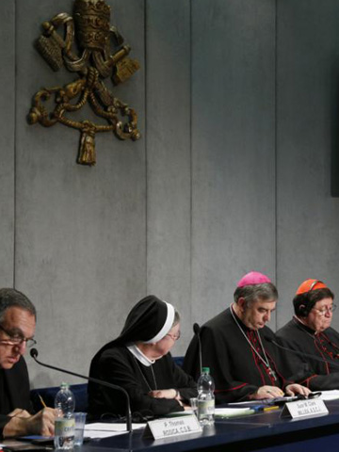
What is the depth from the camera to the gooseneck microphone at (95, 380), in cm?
319.1
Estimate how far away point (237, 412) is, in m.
3.760
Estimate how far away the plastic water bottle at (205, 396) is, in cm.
349.4
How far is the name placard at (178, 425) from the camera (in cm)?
310.2
